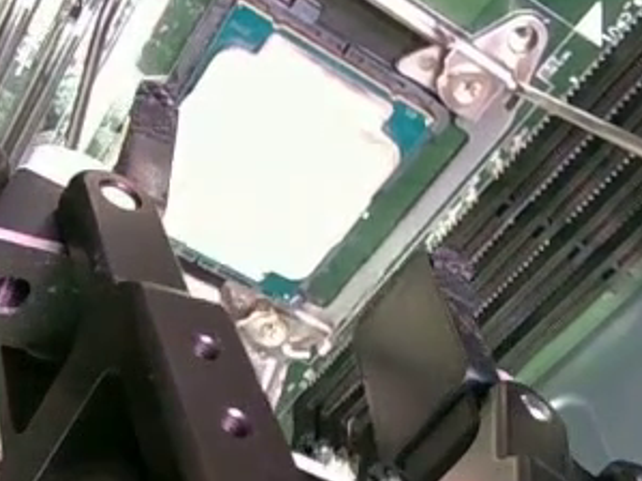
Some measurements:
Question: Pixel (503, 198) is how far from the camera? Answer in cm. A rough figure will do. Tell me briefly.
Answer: Pixel (503, 198) lies at roughly 18 cm from the camera.

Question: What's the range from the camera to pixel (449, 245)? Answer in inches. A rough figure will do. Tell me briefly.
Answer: From the lens, pixel (449, 245) is about 8 in away.

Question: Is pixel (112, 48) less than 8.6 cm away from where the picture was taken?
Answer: no

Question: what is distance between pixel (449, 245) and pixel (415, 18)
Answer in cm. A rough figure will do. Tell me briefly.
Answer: From pixel (449, 245) to pixel (415, 18) it is 5 cm.

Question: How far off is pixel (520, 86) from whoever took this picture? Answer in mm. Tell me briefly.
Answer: Pixel (520, 86) has a depth from the camera of 168 mm.

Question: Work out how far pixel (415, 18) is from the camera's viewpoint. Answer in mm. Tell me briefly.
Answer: Pixel (415, 18) lies at roughly 158 mm from the camera.

